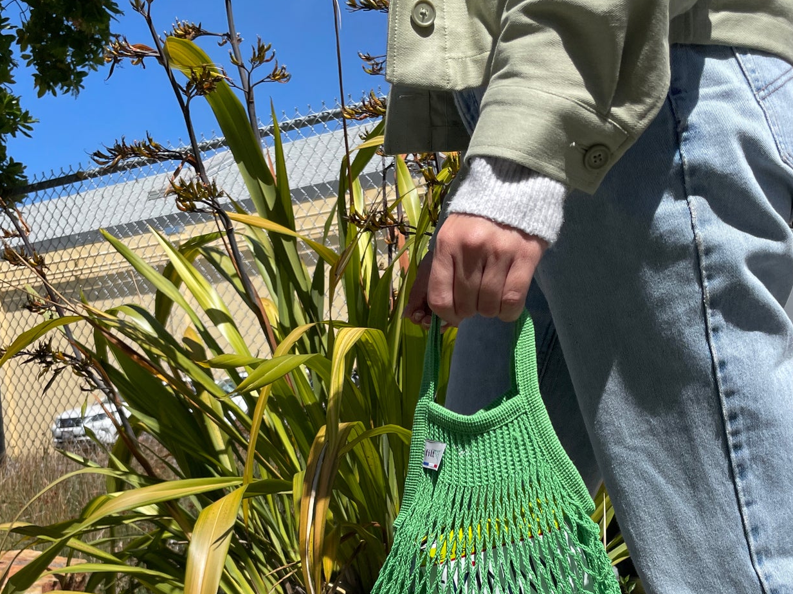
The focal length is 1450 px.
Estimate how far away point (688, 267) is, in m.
1.297
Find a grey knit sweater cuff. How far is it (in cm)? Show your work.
Position in the image: (510, 197)
Edge pixels: (460, 179), (562, 213)
Span in pixels = √((562 - 460)² + (213 - 179)²) = 108 px
Real span ≈ 9.0 cm
Depth = focal length · real span / span in pixels = 1450 · 9.0 / 108 = 120.8 cm
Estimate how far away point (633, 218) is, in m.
1.306
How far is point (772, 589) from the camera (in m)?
1.320
